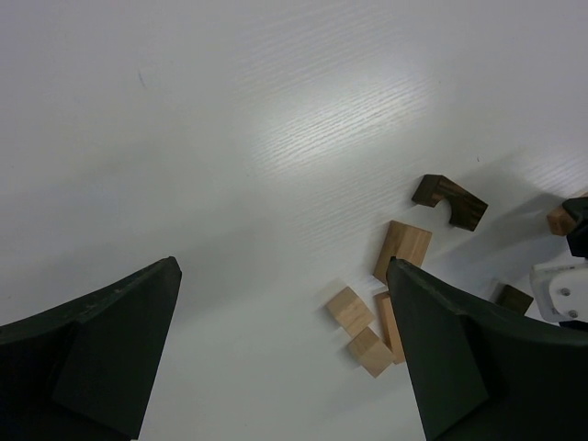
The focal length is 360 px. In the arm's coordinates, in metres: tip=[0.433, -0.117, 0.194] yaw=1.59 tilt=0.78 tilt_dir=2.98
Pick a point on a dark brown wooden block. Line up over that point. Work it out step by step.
Dark brown wooden block: at (469, 209)
Going straight down, the gripper lands at: (254, 221)
Error right in the picture ~ 0.200 m
Error up in the picture ~ 0.008 m
Picture right, in the arm's axes = (cos(yaw), sin(yaw)) = (cos(1.59), sin(1.59)) = (-0.019, 1.000)
Picture up, in the arm's axes = (-sin(yaw), cos(yaw)) = (-1.000, -0.019)
Move = error right * picture right + error up * picture up = 0.200 * (-0.019, 1.000) + 0.008 * (-1.000, -0.019) = (-0.012, 0.200) m
New position = tip + move = (0.433, -0.117) + (-0.012, 0.200) = (0.421, 0.083) m
Length of the move = sqrt((-0.012)**2 + 0.200**2) = 0.200 m
Already lined up (within 0.02 m)? 0.200 >= 0.02, so no
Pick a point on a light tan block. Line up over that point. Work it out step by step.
Light tan block: at (347, 308)
Going straight down, the gripper lands at: (254, 221)
Error right in the picture ~ 0.081 m
Error up in the picture ~ -0.081 m
Picture right, in the arm's axes = (cos(yaw), sin(yaw)) = (cos(1.59), sin(1.59)) = (-0.019, 1.000)
Picture up, in the arm's axes = (-sin(yaw), cos(yaw)) = (-1.000, -0.019)
Move = error right * picture right + error up * picture up = 0.081 * (-0.019, 1.000) + (-0.081) * (-1.000, -0.019) = (0.079, 0.083) m
New position = tip + move = (0.433, -0.117) + (0.079, 0.083) = (0.512, -0.034) m
Length of the move = sqrt(0.079**2 + 0.083**2) = 0.115 m
Already lined up (within 0.02 m)? 0.115 >= 0.02, so no
